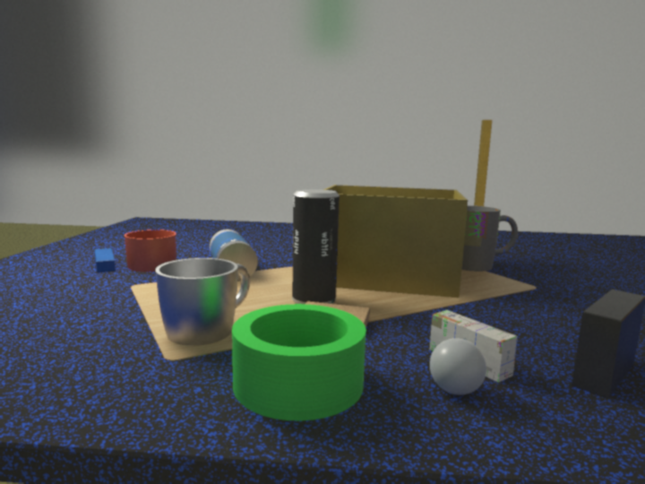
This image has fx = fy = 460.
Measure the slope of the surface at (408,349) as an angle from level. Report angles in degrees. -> 0°.
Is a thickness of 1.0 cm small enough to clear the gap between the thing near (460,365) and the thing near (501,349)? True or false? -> True.
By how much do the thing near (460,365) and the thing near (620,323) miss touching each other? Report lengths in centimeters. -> 7.7 cm.
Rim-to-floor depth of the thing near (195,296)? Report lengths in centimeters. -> 6.5 cm.
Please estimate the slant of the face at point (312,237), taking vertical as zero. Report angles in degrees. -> 0°.
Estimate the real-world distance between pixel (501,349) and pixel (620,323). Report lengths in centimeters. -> 8.6 cm.
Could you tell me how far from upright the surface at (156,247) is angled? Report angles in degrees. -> 1°.
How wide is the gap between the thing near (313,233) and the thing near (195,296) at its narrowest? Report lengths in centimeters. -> 5.6 cm.
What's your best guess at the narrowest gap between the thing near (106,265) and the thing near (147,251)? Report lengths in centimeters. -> 1.7 cm.
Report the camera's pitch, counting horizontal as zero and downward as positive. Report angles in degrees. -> 12°.
